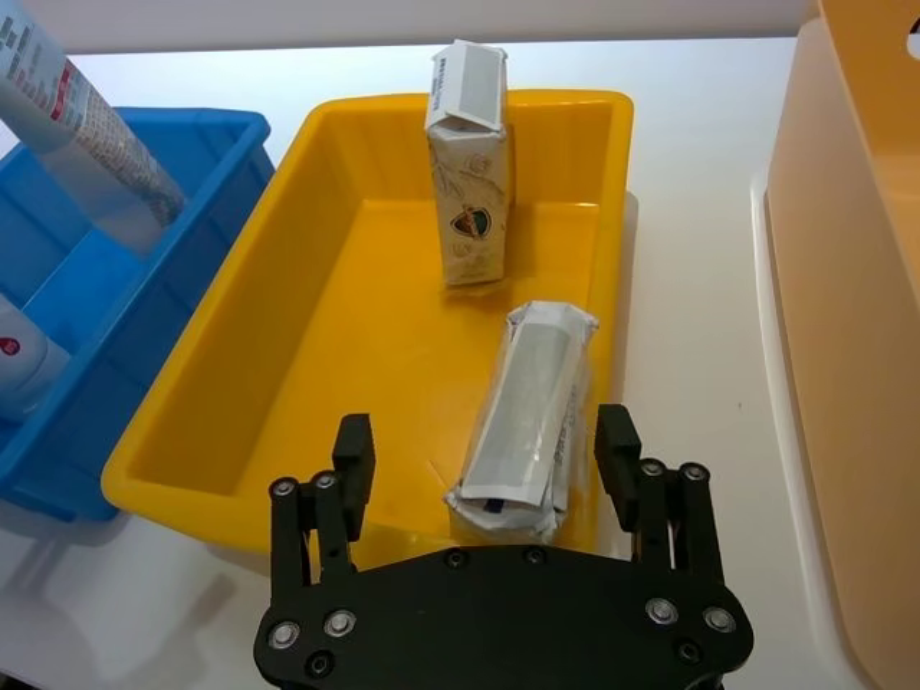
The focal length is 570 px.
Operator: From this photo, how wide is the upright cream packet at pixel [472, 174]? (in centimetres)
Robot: ~3.5 centimetres
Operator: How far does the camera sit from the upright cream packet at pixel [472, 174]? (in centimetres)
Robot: ~25.3 centimetres
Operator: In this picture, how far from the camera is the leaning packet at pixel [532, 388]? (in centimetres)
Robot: ~15.9 centimetres
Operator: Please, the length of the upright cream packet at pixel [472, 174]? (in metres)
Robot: ~0.120 metres
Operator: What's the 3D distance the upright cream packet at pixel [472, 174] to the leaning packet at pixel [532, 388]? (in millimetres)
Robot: ~130 millimetres
